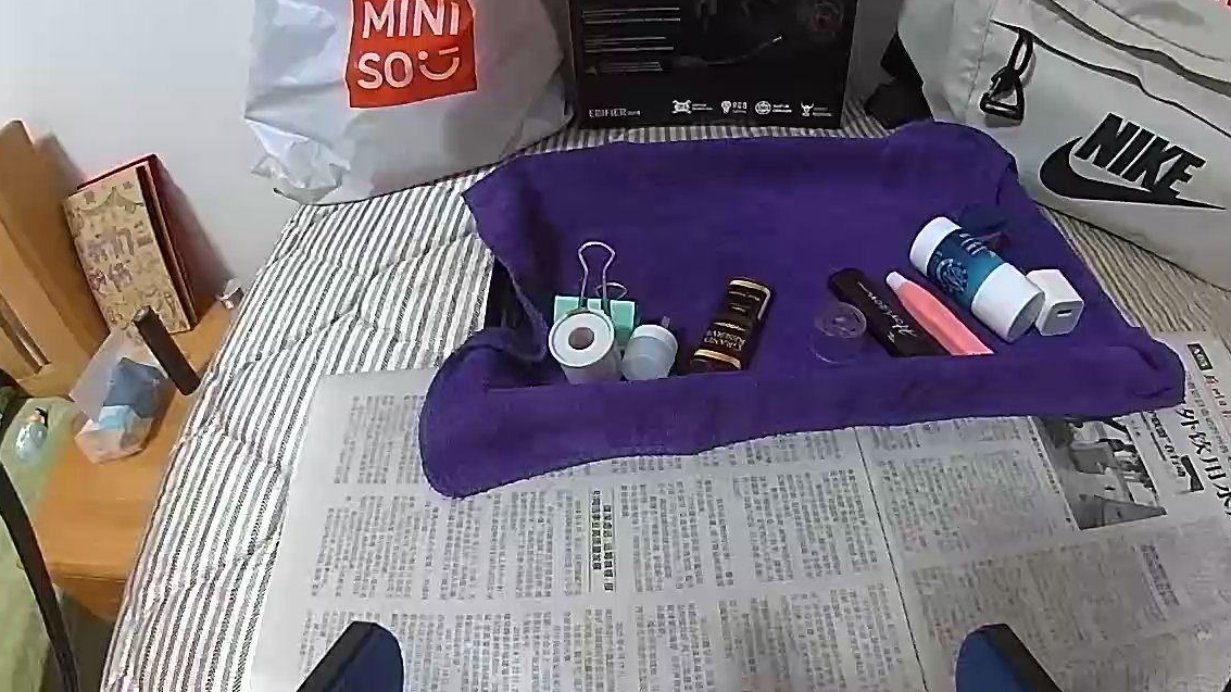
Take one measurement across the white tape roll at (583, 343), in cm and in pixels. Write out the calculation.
True size ≈ 2.9 cm
Opposite edges: (550, 349), (615, 343)
Apparent size = √((615 - 550)² + (349 - 343)²) = 65 px
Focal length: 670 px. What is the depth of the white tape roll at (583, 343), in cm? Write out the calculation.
Depth = focal length · true size / apparent size = 670 · 2.9 / 65 = 29.9 cm
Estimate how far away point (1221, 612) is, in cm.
23.0
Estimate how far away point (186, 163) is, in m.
0.53
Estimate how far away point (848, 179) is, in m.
0.41
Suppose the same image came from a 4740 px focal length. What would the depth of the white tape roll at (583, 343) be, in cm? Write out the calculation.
Depth = focal length · true size / apparent size = 4740 · 2.9 / 65 = 211.5 cm
